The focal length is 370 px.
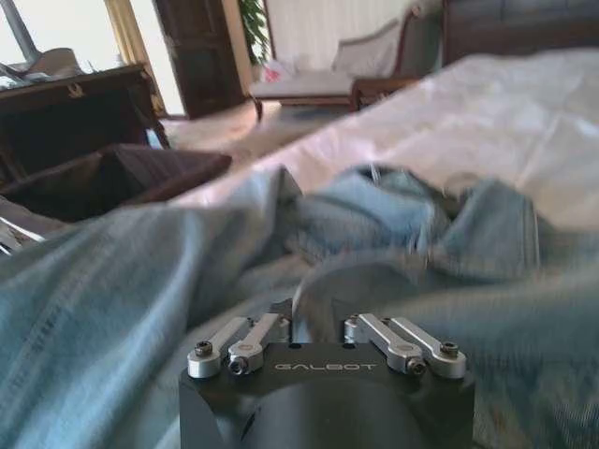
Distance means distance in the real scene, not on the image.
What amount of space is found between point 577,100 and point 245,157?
7.940ft

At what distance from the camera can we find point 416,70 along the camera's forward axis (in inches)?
117.94

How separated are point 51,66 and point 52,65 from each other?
0.071ft

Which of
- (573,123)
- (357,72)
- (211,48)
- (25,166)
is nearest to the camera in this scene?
(573,123)

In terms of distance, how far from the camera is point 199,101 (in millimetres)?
4661

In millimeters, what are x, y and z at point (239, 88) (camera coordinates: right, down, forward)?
(-765, -1897, 5028)

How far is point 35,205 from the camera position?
30.54 inches

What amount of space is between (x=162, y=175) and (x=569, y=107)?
856 mm

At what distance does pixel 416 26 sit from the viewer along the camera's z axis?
8.810 ft

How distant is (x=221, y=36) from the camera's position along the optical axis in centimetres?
464.5

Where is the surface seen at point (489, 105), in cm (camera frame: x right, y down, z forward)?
(44.1, -27.3, 82.1)

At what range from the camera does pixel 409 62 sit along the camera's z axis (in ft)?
9.381

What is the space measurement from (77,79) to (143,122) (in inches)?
24.77

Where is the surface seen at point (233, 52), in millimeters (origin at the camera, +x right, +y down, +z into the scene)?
(-811, -2296, 4826)

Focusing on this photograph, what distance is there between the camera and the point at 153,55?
4.449 m

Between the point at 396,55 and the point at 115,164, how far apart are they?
2498 mm

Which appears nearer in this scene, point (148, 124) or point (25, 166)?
point (25, 166)

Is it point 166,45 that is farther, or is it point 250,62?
point 250,62

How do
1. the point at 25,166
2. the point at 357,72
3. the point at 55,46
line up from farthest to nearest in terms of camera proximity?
1. the point at 55,46
2. the point at 357,72
3. the point at 25,166

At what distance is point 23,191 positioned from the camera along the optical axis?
2.500ft

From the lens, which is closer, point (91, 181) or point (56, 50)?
point (91, 181)

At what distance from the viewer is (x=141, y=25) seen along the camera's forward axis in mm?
4304

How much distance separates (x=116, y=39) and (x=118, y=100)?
2011 mm
